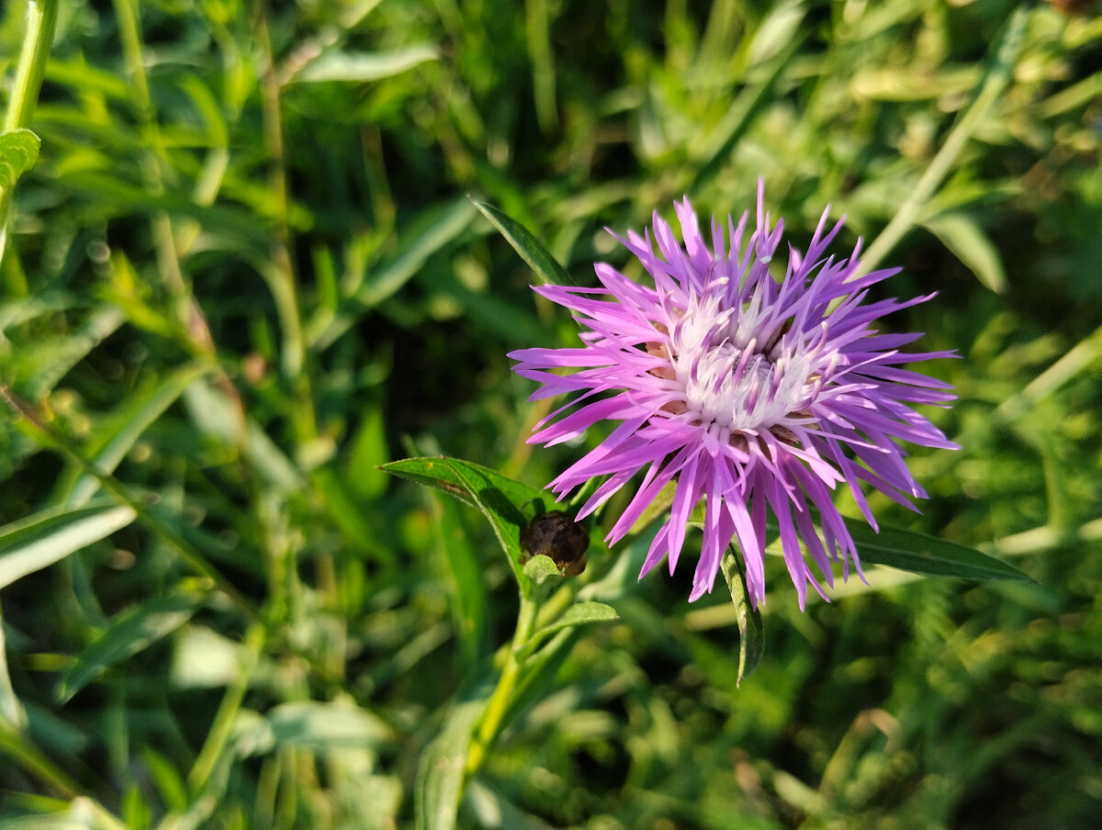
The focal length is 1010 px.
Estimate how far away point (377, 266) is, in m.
0.163
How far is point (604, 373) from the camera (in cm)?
9.4
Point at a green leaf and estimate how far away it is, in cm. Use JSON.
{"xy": [927, 555], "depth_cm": 10.0}
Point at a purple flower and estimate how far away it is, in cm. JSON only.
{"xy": [737, 395], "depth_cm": 9.6}
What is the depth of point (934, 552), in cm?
10.0
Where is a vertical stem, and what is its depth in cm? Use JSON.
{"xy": [502, 688], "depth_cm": 11.0}
